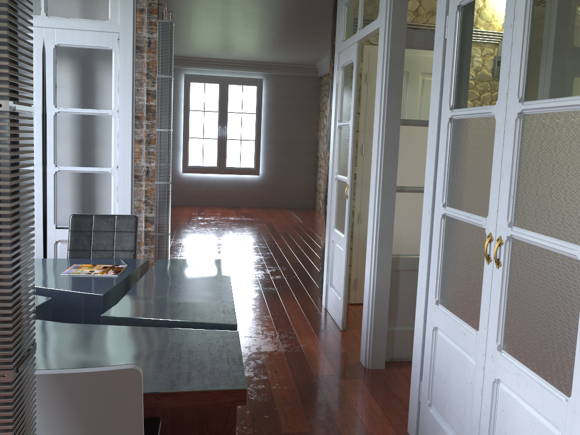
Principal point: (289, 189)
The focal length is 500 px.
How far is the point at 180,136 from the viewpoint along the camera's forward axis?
1021cm

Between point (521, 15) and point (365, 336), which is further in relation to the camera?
point (365, 336)

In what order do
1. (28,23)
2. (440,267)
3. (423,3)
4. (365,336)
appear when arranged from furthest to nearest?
(423,3), (365,336), (440,267), (28,23)

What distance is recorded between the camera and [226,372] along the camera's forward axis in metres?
1.70

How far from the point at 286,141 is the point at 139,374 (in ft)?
31.2

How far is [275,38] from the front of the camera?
25.4ft

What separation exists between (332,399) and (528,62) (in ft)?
6.77

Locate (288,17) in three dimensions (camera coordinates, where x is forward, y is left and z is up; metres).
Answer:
(6.37, 0.02, 2.19)

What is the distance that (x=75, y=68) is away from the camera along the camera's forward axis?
3.99 meters

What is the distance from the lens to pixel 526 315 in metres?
1.68

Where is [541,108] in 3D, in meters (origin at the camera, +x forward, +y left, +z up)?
(1.61, -0.81, 0.26)

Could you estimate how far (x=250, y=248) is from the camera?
6645 mm

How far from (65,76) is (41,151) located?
2.27 ft

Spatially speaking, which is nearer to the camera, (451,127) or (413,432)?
(451,127)

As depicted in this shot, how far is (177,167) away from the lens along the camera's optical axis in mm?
10264

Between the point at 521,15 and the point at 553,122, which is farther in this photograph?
the point at 521,15

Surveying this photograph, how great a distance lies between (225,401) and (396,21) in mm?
2374

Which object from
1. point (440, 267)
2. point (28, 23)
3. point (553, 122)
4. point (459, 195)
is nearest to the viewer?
point (28, 23)

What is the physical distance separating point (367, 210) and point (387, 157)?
4.55 ft

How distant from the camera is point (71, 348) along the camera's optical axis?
6.03 ft

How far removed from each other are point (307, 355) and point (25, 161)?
2.67m

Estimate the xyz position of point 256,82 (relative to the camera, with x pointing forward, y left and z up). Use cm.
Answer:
(1021, 69, 218)

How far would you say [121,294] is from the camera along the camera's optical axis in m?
2.72
